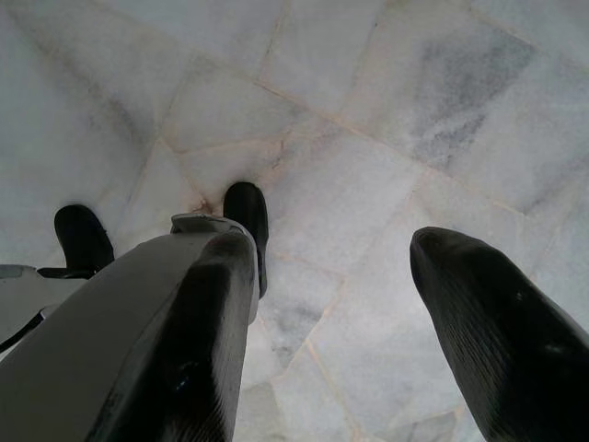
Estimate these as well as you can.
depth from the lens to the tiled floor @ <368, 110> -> 0.622 meters
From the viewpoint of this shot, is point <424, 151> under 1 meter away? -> yes
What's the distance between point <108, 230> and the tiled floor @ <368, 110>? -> 0.486 meters
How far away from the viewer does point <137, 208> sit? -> 0.630 meters
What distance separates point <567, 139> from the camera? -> 0.640 meters
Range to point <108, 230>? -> 0.633 meters
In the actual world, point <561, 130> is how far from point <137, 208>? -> 0.737 meters
